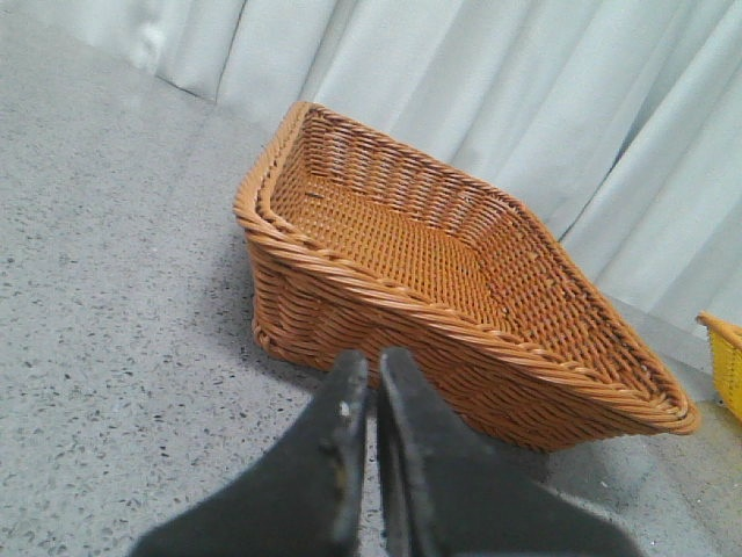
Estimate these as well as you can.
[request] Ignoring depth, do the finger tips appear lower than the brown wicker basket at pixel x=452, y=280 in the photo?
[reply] yes
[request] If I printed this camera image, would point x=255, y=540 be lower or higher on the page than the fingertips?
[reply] lower
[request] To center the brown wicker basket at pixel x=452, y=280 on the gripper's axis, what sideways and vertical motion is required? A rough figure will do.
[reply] right by 7cm, then down by 10cm
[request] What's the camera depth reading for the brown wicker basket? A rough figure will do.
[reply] 45cm
